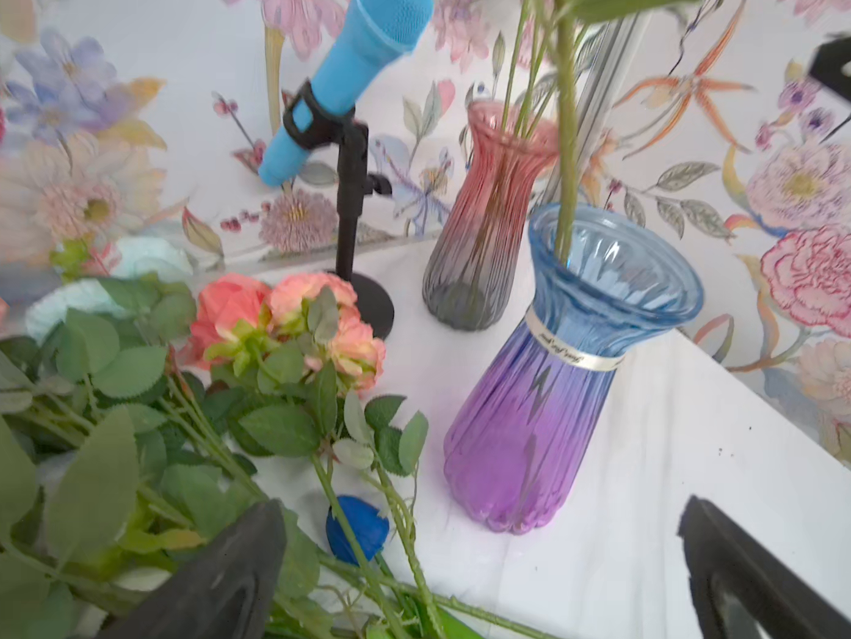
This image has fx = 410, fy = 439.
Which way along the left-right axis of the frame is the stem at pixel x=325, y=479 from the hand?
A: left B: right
A

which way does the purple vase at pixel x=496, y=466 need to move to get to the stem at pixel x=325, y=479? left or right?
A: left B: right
A

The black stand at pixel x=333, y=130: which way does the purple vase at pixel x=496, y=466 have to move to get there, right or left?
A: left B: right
A

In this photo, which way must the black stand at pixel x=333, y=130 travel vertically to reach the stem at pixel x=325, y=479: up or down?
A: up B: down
B

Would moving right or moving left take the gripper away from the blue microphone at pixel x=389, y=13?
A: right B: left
A

